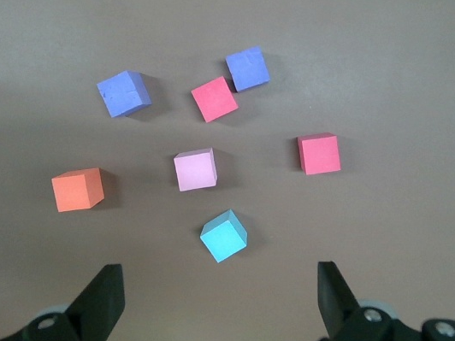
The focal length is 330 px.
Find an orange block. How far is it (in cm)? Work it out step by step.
Location: (76, 188)
Edge pixels: (75, 171), (80, 208)
Size in pixels = sqrt((80 - 75)^2 + (208 - 171)^2) = 37 px
Actual size ≈ 6.6 cm
Depth = focal length * actual size / size in pixels = 330 * 6.6 / 37 = 58.9 cm
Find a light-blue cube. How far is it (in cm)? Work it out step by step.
Location: (222, 237)
Edge pixels: (207, 247), (241, 224)
Size in pixels = sqrt((241 - 207)^2 + (247 - 224)^2) = 41 px
Actual size ≈ 7.5 cm
Depth = focal length * actual size / size in pixels = 330 * 7.5 / 41 = 60.4 cm
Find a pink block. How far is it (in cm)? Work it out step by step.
Location: (320, 155)
Edge pixels: (316, 134), (322, 173)
Size in pixels = sqrt((322 - 316)^2 + (173 - 134)^2) = 39 px
Actual size ≈ 6.6 cm
Depth = focal length * actual size / size in pixels = 330 * 6.6 / 39 = 55.8 cm
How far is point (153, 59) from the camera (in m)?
0.604
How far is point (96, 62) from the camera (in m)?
0.608
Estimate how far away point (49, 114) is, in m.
0.621
